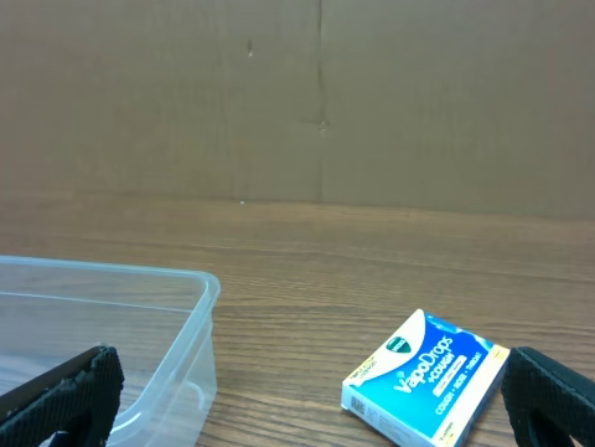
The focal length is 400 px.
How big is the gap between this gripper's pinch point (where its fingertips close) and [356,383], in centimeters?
20.7

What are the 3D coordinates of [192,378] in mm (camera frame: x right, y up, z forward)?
(-67, -99, 260)

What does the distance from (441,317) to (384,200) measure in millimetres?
263

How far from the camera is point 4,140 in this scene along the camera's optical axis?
0.716m

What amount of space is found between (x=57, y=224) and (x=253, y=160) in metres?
0.308

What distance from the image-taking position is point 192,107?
617 millimetres

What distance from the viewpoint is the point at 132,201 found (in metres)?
0.673

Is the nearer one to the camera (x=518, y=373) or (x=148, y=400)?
(x=518, y=373)

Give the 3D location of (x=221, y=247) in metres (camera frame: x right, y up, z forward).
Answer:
(-0.099, -0.031, 0.527)

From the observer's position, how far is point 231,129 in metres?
0.620

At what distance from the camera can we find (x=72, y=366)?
3.24 inches

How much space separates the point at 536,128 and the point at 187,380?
20.77 inches

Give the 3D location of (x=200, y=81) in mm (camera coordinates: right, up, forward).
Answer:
(-144, 210, 597)

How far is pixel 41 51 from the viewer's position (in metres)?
0.628

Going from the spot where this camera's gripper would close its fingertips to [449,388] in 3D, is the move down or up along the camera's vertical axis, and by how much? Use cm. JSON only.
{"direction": "down", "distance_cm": 8.0}

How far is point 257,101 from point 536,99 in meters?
0.380

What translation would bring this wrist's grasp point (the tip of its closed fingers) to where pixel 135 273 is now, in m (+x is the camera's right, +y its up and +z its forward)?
(-0.121, -0.003, 0.204)

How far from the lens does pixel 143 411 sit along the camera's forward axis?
196mm

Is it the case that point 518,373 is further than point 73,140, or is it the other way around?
point 73,140

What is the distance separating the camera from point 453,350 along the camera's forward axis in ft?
1.011

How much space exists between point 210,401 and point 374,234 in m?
0.320

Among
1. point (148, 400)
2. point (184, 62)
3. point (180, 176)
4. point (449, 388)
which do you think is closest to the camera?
point (148, 400)

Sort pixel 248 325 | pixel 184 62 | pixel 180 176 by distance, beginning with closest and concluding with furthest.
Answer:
pixel 248 325 → pixel 184 62 → pixel 180 176

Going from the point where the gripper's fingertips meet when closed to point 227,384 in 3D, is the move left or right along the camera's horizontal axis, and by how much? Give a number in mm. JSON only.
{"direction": "left", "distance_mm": 58}

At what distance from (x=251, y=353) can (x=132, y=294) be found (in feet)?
0.372

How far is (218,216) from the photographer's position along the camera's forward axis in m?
0.611

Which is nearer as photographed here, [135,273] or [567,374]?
[567,374]
